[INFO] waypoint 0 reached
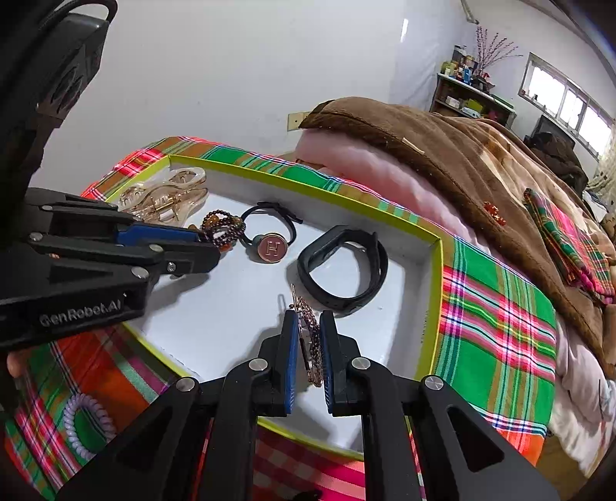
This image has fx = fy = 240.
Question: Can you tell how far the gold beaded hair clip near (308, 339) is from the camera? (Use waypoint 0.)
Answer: About 0.124 m from the camera.

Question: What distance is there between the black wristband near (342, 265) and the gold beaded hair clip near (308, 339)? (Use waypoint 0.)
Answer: Somewhere around 0.066 m.

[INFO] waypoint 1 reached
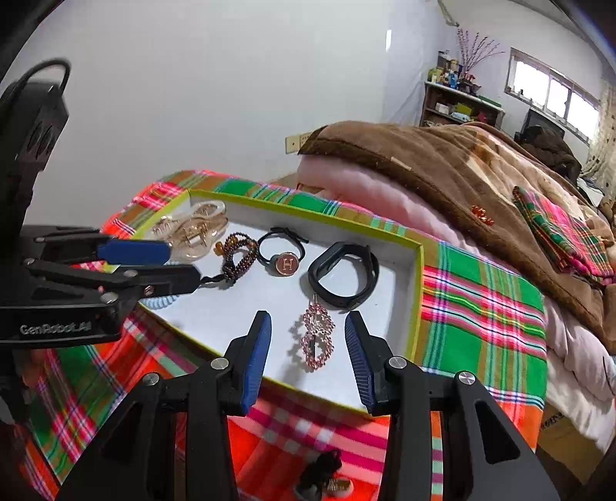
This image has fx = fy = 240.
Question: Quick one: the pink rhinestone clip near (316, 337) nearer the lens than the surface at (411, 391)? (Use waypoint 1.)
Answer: no

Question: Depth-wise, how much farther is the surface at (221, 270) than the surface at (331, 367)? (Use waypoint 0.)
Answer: I'd say 0.083 m.

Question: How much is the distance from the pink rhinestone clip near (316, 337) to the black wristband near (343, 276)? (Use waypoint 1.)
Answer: Just about 0.066 m.

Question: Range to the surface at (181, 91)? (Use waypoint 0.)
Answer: Looks like 0.598 m.

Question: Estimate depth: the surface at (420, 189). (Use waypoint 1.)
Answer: Roughly 0.337 m.

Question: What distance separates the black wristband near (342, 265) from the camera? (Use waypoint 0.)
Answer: 0.170 m from the camera.

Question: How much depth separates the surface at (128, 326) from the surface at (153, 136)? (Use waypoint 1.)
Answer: Roughly 0.480 m farther from the camera.

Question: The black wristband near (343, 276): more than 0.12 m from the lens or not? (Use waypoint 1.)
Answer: yes

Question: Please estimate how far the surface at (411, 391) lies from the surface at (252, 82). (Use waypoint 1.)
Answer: Best guess: 1.076 m.

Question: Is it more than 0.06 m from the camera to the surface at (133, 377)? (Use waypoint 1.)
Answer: yes

